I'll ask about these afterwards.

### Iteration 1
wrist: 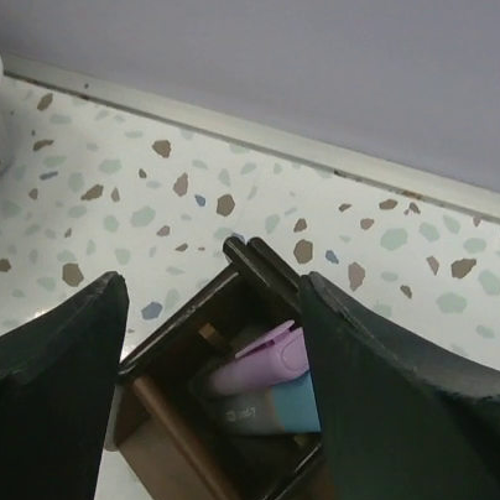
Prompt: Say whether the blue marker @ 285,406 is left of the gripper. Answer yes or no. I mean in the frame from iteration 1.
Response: no


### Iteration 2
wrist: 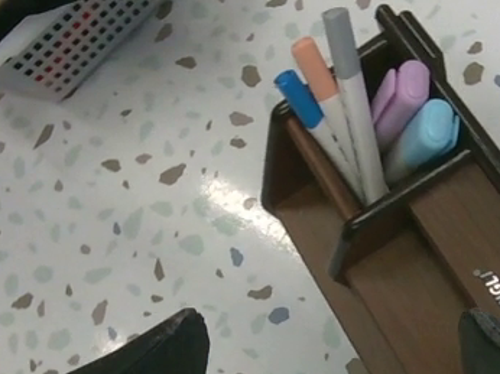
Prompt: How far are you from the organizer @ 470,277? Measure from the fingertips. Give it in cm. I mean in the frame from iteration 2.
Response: roughly 12.9cm

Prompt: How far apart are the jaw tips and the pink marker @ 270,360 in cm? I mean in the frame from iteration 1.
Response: roughly 5.9cm

